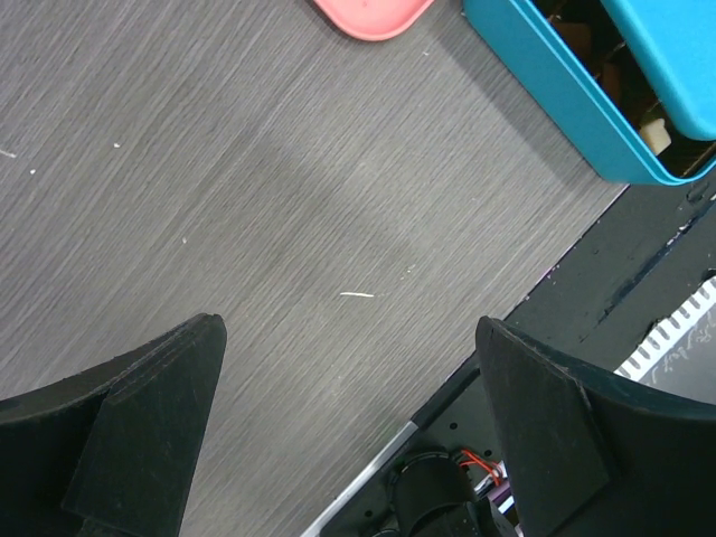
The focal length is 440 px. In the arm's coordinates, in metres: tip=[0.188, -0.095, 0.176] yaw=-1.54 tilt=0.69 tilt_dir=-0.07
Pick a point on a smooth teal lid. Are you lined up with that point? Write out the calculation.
Smooth teal lid: pixel (669, 36)
Spot straight below the gripper: (332, 253)
Error right in the image ≈ 0.173 m
Error up in the image ≈ 0.124 m
Image right, in the arm's axes = (cos(yaw), sin(yaw)) = (cos(-1.54), sin(-1.54)) = (0.031, -1.000)
Image up, in the arm's axes = (-sin(yaw), cos(yaw)) = (1.000, 0.031)
Move = error right × image right + error up × image up = 0.173 × (0.031, -1.000) + 0.124 × (1.000, 0.031) = (0.129, -0.169) m
New position = tip + move = (0.188, -0.095) + (0.129, -0.169) = (0.317, -0.264) m
Distance to move = √(0.129² + (-0.169)²) = 0.213 m
Lined up (within 0.02 m)? 0.213 ≥ 0.02, so no
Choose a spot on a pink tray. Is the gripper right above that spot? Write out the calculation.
Pink tray: pixel (364, 19)
Spot straight below the gripper: (332, 253)
Error right in the image ≈ 0.021 m
Error up in the image ≈ 0.149 m
Image right, in the arm's axes = (cos(yaw), sin(yaw)) = (cos(-1.54), sin(-1.54)) = (0.031, -1.000)
Image up, in the arm's axes = (-sin(yaw), cos(yaw)) = (1.000, 0.031)
Move = error right × image right + error up × image up = 0.021 × (0.031, -1.000) + 0.149 × (1.000, 0.031) = (0.150, -0.016) m
New position = tip + move = (0.188, -0.095) + (0.150, -0.016) = (0.338, -0.111) m
Distance to move = √(0.150² + (-0.016)²) = 0.151 m
Lined up (within 0.02 m)? 0.151 ≥ 0.02, so no
